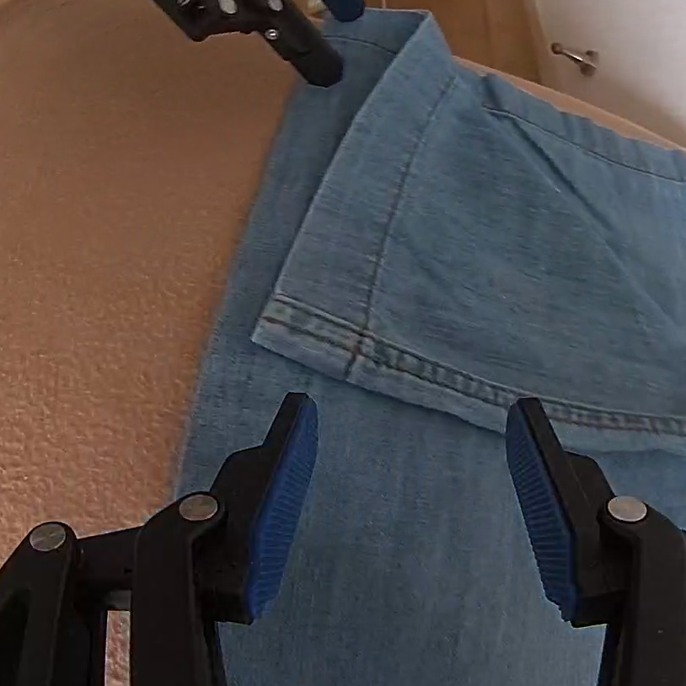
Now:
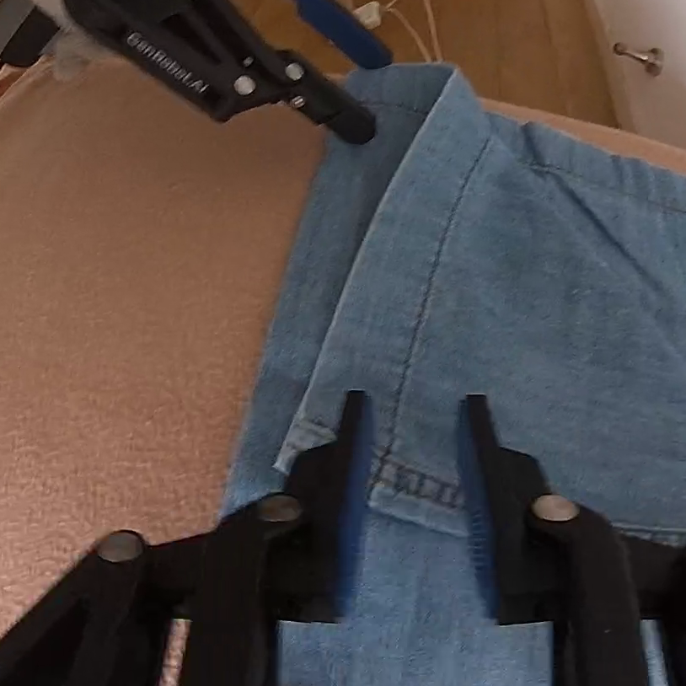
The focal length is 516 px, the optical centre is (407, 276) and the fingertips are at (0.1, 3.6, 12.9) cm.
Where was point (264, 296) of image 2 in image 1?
[243, 189]
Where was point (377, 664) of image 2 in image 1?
[365, 555]
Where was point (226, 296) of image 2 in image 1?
[203, 189]
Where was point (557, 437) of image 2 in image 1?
[520, 333]
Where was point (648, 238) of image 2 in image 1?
[595, 180]
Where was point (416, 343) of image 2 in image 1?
[388, 238]
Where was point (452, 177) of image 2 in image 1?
[421, 103]
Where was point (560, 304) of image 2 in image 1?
[518, 219]
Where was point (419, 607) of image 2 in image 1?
[406, 490]
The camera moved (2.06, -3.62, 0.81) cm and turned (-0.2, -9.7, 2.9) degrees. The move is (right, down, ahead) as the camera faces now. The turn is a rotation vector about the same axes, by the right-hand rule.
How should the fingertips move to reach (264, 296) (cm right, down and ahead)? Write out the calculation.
Match in image 1: (243, 189)
Lens distortion: small
Corrected for the turn = (243, 189) rotated by (0.2, 9.7, -2.9) degrees = (331, 196)
Shift in y = 196 - 296 = -100 px
Pixels from centre = 196 - 276 = -80 px
Depth = (focal length · move down - pixels from centre · move ahead) / shift = (516 · (-3.62) - (-80) · 0.81) / (-100) = (-1867.92 - (-64.8)) / (-100) = -1803.12 / (-100) = 18.0 cm
Right of the camera ≈ -5.2 cm
Down from the camera ≈ 0.7 cm
From the fingertips = (right, down, depth) - fingertips = (-5.2, 0.7, 18.0) - (0.1, 3.6, 12.9) = (-5.3, -2.9, 5.1) cm
If I closed now, would that point be between the fingertips? no
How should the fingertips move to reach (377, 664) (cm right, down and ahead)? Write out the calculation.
Match in image 1: (365, 555)
Lens distortion: too large to triangulate
Depth by eye ≈ 11.7 cm
Right of the camera ≈ -0.9 cm
Down from the camera ≈ 11.1 cm
From the fingertips = (right, down, depth) - fingertips = (-0.9, 11.1, 11.7) - (0.1, 3.6, 12.9) = (-1.0, 7.5, -1.2) cm
If I closed now, would that point be between the fingertips? no
